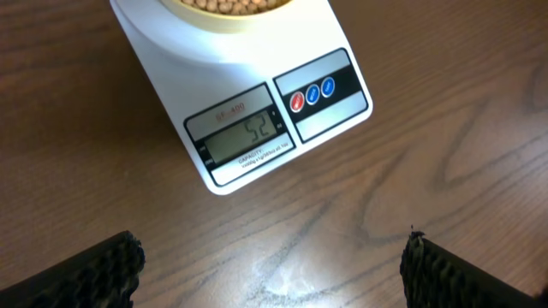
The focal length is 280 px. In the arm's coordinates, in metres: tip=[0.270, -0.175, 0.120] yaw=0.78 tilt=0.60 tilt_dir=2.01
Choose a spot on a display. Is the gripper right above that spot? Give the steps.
Display: at (236, 139)
Going straight down, the gripper lands at: (239, 213)
Gap right in the picture ~ -0.005 m
Gap up in the picture ~ 0.055 m
Picture right, in the arm's axes = (cos(yaw), sin(yaw)) = (cos(0.78), sin(0.78)) = (0.711, 0.703)
Picture up, in the arm's axes = (-sin(yaw), cos(yaw)) = (-0.703, 0.711)
Move = gap right * picture right + gap up * picture up = -0.005 * (0.711, 0.703) + 0.055 * (-0.703, 0.711) = (-0.042, 0.036) m
Goal = tip + move = (0.270, -0.175) + (-0.042, 0.036) = (0.228, -0.139) m
Length of the move = sqrt((-0.042)**2 + 0.036**2) = 0.055 m
Lined up (within 0.02 m)? 0.055 >= 0.02, so no
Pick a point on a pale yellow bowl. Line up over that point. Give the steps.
Pale yellow bowl: at (216, 22)
Going straight down, the gripper lands at: (239, 213)
Gap right in the picture ~ -0.022 m
Gap up in the picture ~ 0.114 m
Picture right, in the arm's axes = (cos(yaw), sin(yaw)) = (cos(0.78), sin(0.78)) = (0.711, 0.703)
Picture up, in the arm's axes = (-sin(yaw), cos(yaw)) = (-0.703, 0.711)
Move = gap right * picture right + gap up * picture up = -0.022 * (0.711, 0.703) + 0.114 * (-0.703, 0.711) = (-0.096, 0.066) m
Goal = tip + move = (0.270, -0.175) + (-0.096, 0.066) = (0.174, -0.109) m
Length of the move = sqrt((-0.096)**2 + 0.066**2) = 0.116 m
Lined up already (within 0.02 m)? 0.116 >= 0.02, so no
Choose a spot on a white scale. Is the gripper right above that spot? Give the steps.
White scale: at (261, 90)
Going straight down, the gripper lands at: (239, 213)
Gap right in the picture ~ 0.013 m
Gap up in the picture ~ 0.093 m
Picture right, in the arm's axes = (cos(yaw), sin(yaw)) = (cos(0.78), sin(0.78)) = (0.711, 0.703)
Picture up, in the arm's axes = (-sin(yaw), cos(yaw)) = (-0.703, 0.711)
Move = gap right * picture right + gap up * picture up = 0.013 * (0.711, 0.703) + 0.093 * (-0.703, 0.711) = (-0.056, 0.075) m
Goal = tip + move = (0.270, -0.175) + (-0.056, 0.075) = (0.214, -0.100) m
Length of the move = sqrt((-0.056)**2 + 0.075**2) = 0.094 m
Lined up (within 0.02 m)? 0.094 >= 0.02, so no
